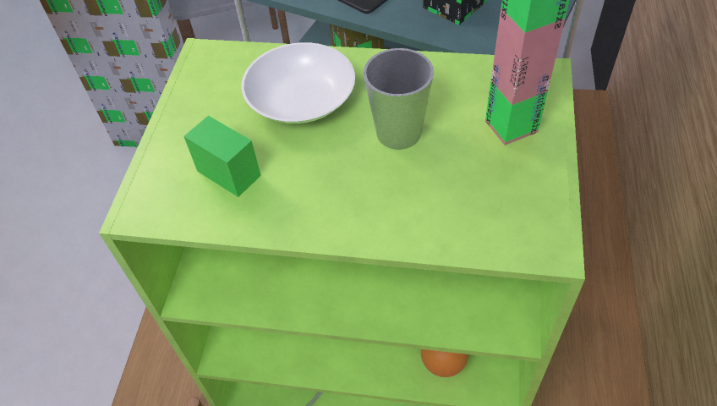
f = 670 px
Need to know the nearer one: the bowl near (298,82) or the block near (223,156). The block.
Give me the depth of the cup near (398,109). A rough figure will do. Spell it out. Sixty-seven centimetres.
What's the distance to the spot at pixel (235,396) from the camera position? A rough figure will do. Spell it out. One hundred fourteen centimetres.
